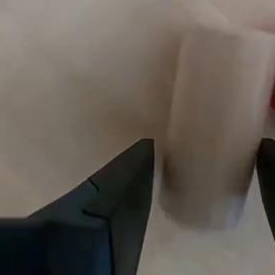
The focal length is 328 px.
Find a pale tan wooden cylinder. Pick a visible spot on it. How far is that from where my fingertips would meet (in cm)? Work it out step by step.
Where the fingertips would meet: pixel (205, 151), depth ≈ 10.9 cm
Pale tan wooden cylinder: pixel (215, 117), depth ≈ 9.1 cm
Forward = object depth − fingertip depth = 9.1 − 10.9 = -1.8 cm
Right of the fingertips ≈ 0.1 cm
Down from the fingertips ≈ -1.2 cm
Straight-line distance = √(forward² + right² + down²) = √((-1.8)² + 0.1² + (-1.2)²) = 2.2 cm
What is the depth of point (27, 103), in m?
0.115
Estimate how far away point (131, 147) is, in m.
0.096
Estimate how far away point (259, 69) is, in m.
0.088
